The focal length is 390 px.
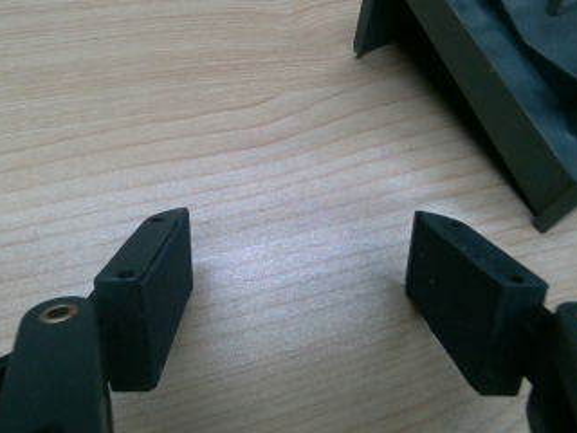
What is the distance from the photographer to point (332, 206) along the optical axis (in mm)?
122

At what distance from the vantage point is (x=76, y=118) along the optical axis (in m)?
0.13

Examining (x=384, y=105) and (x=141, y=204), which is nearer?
(x=141, y=204)

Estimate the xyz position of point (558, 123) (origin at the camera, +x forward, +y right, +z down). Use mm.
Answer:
(115, 76, -26)

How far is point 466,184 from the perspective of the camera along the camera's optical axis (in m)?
0.13

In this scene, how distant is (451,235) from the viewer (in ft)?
0.27

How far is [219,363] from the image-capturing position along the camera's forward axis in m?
0.10

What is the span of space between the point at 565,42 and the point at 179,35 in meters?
0.13

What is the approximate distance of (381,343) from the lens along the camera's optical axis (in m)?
0.10

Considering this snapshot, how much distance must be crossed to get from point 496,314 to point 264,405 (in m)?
0.06

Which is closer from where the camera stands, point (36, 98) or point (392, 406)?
point (392, 406)

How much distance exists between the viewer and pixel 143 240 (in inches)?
2.93

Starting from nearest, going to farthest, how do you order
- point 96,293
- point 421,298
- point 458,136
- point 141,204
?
point 96,293, point 421,298, point 141,204, point 458,136

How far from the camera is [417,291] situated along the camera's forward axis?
0.10m

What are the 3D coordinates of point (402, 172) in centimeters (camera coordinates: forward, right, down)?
(13.0, 3.7, -1.4)

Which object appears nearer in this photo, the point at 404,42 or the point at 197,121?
the point at 197,121

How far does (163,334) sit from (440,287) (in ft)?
0.18

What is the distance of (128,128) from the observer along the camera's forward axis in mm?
132

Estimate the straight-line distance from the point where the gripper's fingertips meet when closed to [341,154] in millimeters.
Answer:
36

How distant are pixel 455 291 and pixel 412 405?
37 mm

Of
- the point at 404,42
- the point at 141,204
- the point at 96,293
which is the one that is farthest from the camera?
the point at 404,42

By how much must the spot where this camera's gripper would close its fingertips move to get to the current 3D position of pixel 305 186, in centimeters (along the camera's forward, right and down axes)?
(1.2, 0.2, -1.6)

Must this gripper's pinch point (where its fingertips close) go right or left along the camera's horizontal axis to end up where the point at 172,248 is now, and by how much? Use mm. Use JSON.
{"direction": "left", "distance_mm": 26}

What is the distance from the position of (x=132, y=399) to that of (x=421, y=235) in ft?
0.26

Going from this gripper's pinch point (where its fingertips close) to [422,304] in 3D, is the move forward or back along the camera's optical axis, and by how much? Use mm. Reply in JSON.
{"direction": "back", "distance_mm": 20}

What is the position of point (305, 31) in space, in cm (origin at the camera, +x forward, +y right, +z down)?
(16.3, 0.7, -7.7)

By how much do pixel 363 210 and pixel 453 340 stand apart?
0.171ft
